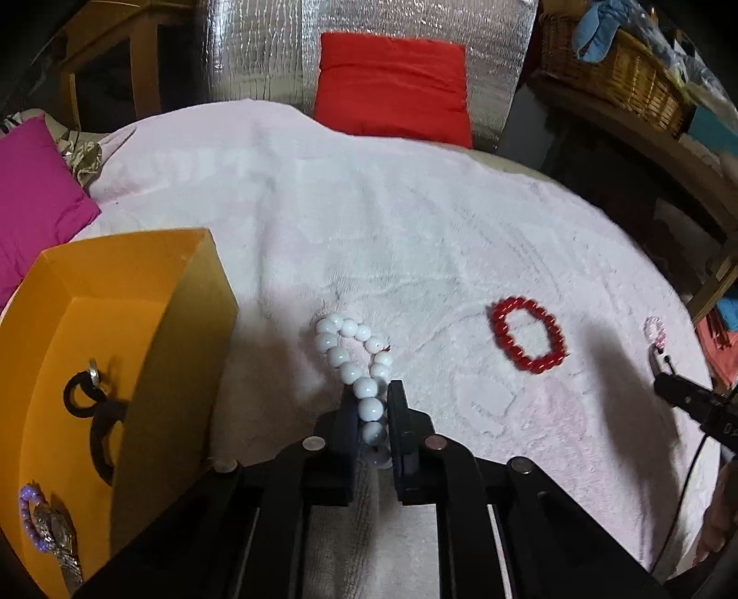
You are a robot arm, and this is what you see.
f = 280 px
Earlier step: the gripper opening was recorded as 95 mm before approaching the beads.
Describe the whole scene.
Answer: A surface covered with a pale cloth holds white and red beaded bracelets, with an open orange-yellow box of small items on the left. Black gripper jaws reach in from the bottom, and part of another dark tool and a hand show at the right edge. Behind are a red cushion against a shiny silver panel, a purple cushion and a shelf with a wicker basket.
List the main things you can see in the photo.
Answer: There are beaded bracelets, an open orange-yellow box with small items in it, a red cushion, a purple cushion, a wicker basket and black gripper jaws on or around a pale cloth.
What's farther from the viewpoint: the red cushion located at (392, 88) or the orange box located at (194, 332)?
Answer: The red cushion.
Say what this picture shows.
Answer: A black gripper is held over a string of white beads on a pale cloth, with a red beaded bracelet and an open orange-yellow box nearby.
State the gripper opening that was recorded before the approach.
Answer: 95 mm
